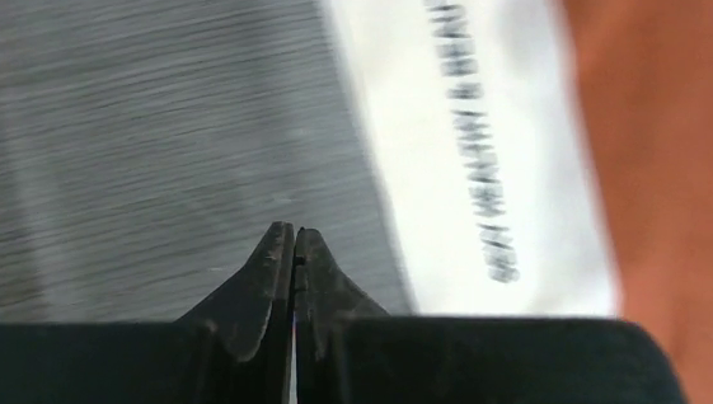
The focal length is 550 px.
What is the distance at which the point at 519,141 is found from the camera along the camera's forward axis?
204 millimetres

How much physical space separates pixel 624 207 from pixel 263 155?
0.14m

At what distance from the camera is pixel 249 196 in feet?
0.60

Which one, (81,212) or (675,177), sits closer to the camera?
(81,212)

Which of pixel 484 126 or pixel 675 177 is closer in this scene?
pixel 484 126

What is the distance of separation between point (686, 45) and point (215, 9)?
170 millimetres

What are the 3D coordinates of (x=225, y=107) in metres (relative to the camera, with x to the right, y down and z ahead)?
(-0.042, -0.031, 0.173)

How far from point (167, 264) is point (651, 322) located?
0.19 meters

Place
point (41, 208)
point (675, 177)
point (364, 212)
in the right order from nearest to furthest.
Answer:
point (41, 208) < point (364, 212) < point (675, 177)

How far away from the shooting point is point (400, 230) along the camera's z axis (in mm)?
199

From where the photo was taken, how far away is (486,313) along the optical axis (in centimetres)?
21.5

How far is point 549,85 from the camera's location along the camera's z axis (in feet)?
0.66

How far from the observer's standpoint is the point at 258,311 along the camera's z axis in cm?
8.7

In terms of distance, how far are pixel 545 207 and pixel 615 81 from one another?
5.2 centimetres

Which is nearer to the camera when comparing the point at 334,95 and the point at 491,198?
the point at 334,95

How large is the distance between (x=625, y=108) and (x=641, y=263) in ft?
0.21

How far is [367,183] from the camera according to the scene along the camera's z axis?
0.19 metres

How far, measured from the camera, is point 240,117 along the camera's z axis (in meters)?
0.17

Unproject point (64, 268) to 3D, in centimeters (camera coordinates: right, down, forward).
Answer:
(-9.5, 2.2, 17.0)

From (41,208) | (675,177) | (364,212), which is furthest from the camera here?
(675,177)

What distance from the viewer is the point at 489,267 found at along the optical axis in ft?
0.69

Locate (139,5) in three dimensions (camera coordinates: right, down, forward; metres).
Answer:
(-0.067, -0.060, 0.159)
